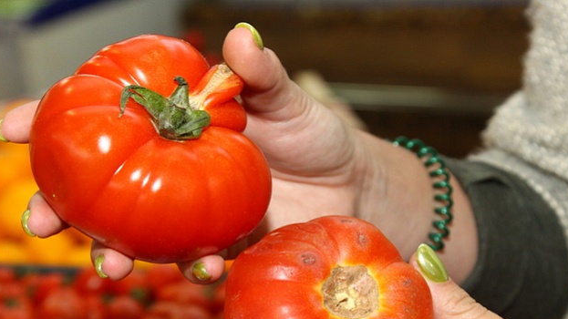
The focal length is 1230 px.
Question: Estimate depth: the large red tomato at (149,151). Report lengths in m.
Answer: 0.545 m

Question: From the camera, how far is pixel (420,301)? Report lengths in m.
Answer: 0.545 m

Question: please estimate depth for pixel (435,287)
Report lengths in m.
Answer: 0.552 m

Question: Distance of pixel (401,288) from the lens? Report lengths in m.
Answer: 0.546 m

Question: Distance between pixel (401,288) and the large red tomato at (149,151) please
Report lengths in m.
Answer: 0.127 m

